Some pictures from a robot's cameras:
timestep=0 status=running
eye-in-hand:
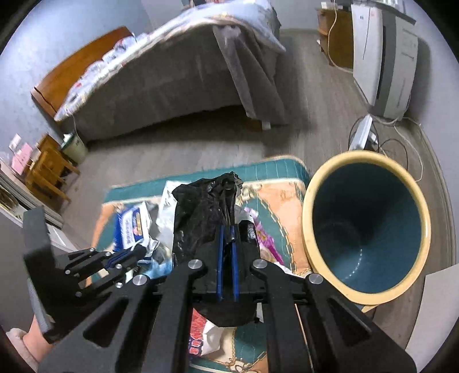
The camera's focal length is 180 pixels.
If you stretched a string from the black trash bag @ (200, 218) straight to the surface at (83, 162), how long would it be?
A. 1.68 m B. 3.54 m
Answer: A.
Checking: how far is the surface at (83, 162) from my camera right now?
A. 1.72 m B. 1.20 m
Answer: B.
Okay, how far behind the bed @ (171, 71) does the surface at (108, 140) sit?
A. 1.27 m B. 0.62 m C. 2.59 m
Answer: B.
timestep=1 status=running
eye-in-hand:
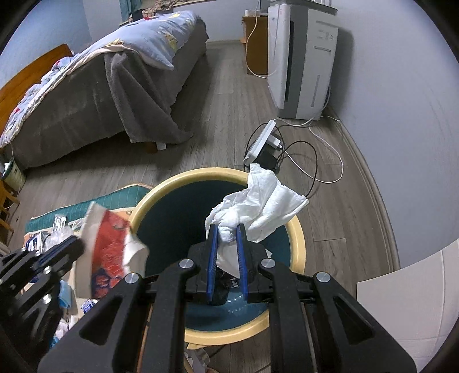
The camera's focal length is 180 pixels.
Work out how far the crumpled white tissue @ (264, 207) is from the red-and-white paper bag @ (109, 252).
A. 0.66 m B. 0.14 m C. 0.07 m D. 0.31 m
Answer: B.
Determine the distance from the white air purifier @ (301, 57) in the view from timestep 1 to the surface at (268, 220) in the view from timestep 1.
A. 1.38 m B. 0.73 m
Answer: B.
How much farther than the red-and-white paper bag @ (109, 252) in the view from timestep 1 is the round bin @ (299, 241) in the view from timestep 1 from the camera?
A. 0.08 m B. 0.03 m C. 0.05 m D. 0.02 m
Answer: A.
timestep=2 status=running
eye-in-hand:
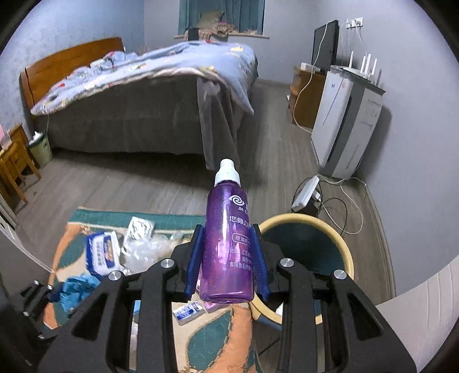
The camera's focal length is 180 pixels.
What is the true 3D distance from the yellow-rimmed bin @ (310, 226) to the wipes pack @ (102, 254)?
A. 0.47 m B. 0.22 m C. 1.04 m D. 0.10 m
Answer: A.
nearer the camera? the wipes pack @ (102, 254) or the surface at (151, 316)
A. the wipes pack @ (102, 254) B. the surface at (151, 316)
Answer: B.
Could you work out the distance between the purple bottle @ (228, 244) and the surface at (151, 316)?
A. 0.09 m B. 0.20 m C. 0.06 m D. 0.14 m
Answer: C.
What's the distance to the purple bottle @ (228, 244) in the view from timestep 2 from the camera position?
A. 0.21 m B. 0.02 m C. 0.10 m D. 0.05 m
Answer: C.
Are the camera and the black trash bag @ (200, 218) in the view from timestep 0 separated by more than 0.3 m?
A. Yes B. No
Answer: B.
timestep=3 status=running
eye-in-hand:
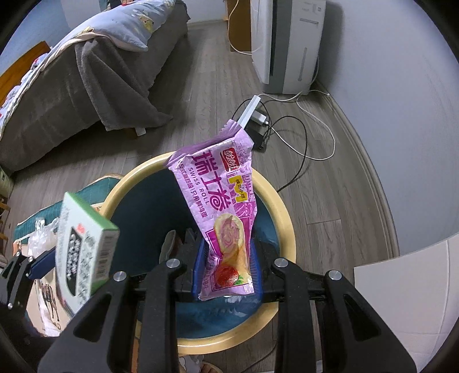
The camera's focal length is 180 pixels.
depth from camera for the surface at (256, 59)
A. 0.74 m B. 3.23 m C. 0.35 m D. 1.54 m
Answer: A.
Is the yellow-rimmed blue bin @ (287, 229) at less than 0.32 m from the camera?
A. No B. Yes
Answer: B.
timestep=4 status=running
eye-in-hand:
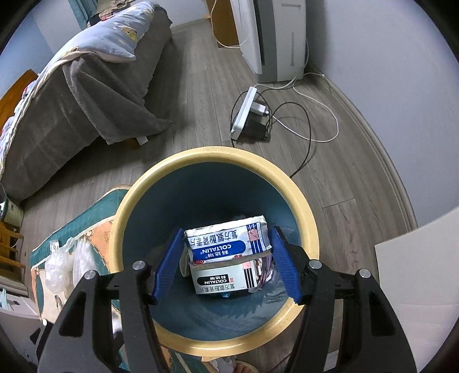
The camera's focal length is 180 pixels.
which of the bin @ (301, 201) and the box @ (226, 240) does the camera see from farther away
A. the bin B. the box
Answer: A.
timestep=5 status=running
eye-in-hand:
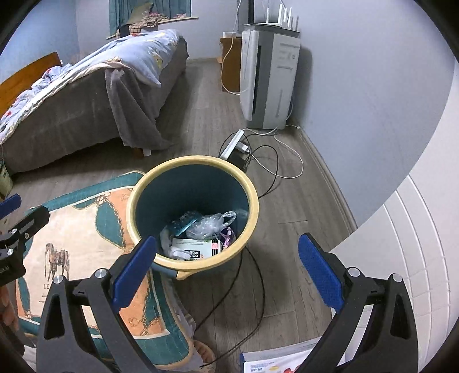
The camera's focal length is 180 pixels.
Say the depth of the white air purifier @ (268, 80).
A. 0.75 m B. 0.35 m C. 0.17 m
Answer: A.
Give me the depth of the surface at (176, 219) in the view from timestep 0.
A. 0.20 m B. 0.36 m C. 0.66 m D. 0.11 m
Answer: A.
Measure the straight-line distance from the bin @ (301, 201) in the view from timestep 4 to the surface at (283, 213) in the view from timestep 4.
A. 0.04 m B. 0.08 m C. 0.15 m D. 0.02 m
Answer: A.
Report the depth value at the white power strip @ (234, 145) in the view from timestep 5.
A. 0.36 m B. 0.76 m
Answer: B.
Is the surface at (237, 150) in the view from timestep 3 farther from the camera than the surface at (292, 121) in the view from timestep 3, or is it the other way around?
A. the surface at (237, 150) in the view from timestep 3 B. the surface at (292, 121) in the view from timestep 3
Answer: B.
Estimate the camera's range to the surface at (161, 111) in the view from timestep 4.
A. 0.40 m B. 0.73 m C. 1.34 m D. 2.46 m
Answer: B.
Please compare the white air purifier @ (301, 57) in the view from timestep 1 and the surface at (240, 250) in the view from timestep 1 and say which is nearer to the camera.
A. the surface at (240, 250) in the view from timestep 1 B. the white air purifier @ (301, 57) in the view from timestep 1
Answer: A.
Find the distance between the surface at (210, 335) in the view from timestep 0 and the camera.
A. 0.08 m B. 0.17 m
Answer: B.
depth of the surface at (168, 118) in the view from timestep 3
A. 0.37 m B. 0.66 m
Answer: B.
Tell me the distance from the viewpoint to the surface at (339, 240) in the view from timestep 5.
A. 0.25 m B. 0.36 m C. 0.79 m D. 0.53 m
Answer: D.
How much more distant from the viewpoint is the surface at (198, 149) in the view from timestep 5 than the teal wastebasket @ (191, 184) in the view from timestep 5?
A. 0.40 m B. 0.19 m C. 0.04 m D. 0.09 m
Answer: A.
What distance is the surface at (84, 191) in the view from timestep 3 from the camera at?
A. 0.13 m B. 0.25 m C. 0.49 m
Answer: B.
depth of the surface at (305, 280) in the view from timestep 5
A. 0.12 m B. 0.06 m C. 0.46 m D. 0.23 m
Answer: C.
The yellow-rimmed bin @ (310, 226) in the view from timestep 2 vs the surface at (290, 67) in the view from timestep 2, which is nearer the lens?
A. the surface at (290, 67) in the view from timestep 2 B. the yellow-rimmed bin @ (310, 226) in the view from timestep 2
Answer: B.
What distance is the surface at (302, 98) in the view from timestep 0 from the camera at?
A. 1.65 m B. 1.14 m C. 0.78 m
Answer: C.
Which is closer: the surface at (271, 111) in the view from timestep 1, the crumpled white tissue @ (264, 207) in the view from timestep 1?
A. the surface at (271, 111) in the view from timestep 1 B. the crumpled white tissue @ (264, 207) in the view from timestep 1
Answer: B.
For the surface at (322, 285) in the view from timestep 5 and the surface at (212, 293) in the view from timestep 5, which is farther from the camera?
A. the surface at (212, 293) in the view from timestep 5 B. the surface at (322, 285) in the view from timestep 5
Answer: A.
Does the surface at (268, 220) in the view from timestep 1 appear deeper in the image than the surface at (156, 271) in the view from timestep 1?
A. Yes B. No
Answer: B.
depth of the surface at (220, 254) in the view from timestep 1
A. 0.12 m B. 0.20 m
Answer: A.
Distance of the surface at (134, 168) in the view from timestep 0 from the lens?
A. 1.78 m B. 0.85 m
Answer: B.
